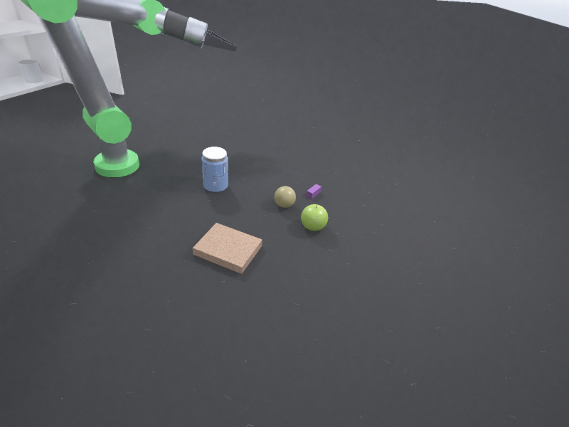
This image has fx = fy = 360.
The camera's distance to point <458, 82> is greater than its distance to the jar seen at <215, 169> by 119.8cm.
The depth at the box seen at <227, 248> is 93.6cm.
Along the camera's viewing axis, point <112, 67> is 161.0cm out.
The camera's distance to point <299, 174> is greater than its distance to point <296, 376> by 57.7cm.
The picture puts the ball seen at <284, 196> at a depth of 108.4cm.
